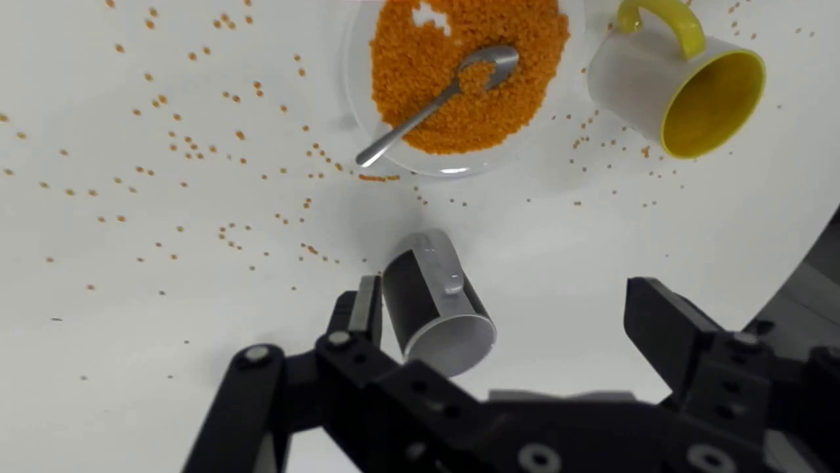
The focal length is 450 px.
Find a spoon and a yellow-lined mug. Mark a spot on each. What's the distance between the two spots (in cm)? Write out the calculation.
Spoon: at (442, 100), depth ≈ 34.5 cm
Yellow-lined mug: at (646, 81), depth ≈ 32.5 cm
Gap in the image plane ≈ 14.7 cm
Depth gap = 34.5 - 32.5 = 2.0 cm
Straight-line distance = √(gap in the image plane² + depth gap²) = √(14.7² + 2.0²) = 14.8 cm
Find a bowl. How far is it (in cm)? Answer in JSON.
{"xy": [358, 71], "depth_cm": 32.0}
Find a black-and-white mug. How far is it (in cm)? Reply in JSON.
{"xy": [427, 296], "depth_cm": 39.0}
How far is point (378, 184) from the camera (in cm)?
39.0
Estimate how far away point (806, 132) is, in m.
0.509
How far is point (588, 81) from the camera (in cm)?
38.6
